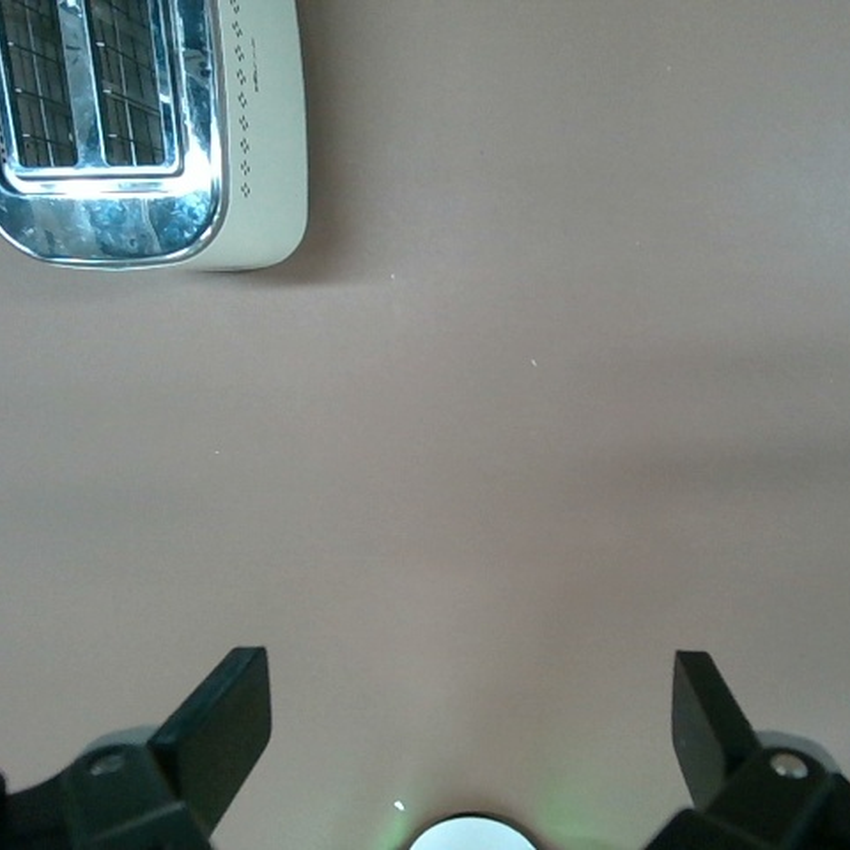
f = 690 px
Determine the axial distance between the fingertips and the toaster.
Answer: About 28.9 centimeters
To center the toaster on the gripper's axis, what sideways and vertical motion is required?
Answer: Left: 22.9 centimeters, up: 23.1 centimeters
